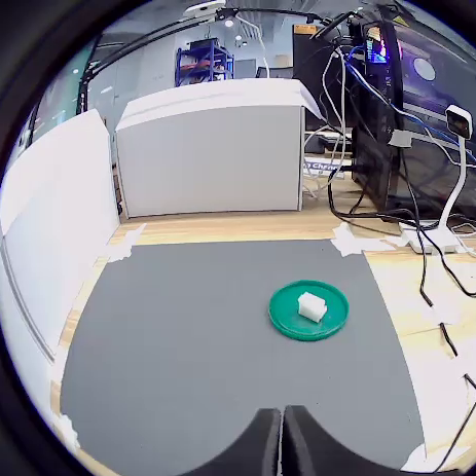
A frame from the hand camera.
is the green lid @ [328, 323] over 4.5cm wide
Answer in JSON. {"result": true}
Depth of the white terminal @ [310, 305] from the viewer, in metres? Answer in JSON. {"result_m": 0.302}
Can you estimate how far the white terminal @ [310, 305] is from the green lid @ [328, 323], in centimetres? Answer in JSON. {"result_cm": 2.6}
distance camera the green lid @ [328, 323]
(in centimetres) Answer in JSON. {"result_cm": 29.5}
